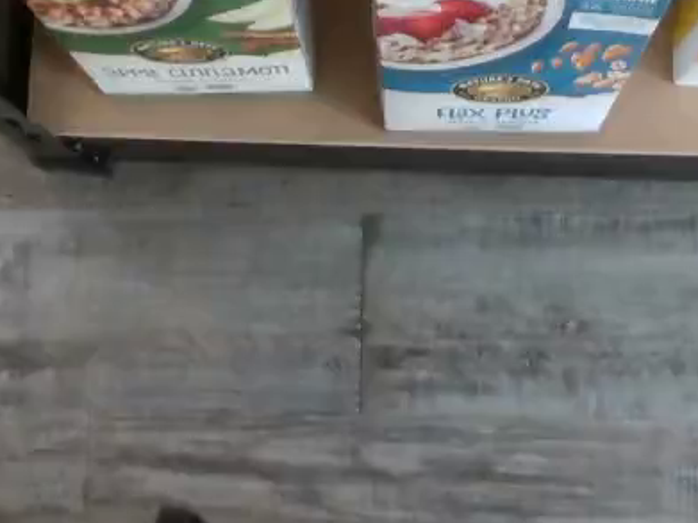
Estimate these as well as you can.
Determine whether point x=577, y=418 is located at a distance greater than 2000 mm from the camera. Answer yes or no.
No.
How far from point x=245, y=152 is point x=650, y=288? [millimetres]
275 mm.
Work out how far point x=197, y=450 is from the camera's viewpoint. [millimetres]
703 mm.
How far off is point x=397, y=154 from whoever took this picture? [millimetres]
663 mm.
What's the distance to point x=381, y=502 from the camera position? [millimetres]
689 mm.
